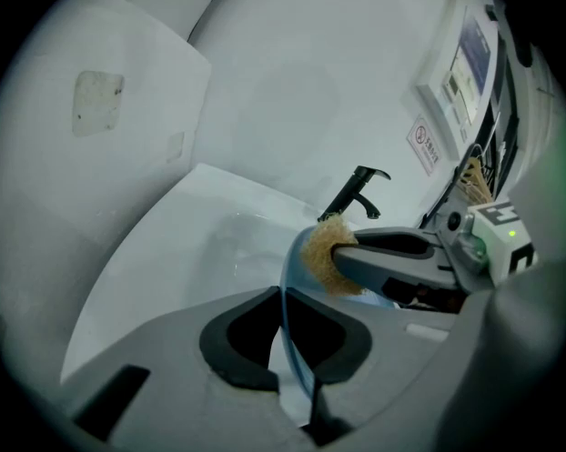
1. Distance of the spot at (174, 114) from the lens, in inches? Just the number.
6.0
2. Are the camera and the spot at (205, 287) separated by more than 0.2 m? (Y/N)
N
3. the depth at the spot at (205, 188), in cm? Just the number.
23.2
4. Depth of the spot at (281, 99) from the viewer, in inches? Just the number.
9.6
